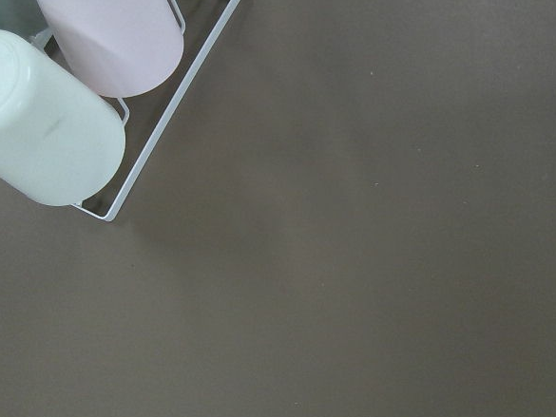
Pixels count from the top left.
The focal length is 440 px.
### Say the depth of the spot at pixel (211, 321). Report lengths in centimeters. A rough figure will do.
34 cm

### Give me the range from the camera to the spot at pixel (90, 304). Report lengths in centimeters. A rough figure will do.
34 cm

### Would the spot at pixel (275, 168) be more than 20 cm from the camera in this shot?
yes

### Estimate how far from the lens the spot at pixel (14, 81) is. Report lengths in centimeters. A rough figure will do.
20 cm

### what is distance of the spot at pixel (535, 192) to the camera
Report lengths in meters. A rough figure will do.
0.36 m

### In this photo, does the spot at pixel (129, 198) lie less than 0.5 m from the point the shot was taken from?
yes

